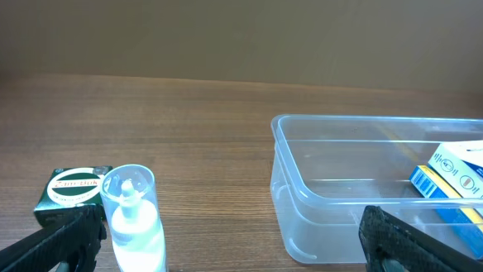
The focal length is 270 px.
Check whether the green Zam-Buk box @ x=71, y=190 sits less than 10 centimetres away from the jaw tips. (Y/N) N
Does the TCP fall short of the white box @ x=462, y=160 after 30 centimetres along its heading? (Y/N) N
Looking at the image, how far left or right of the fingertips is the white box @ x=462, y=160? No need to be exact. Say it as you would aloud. twenty-six centimetres right
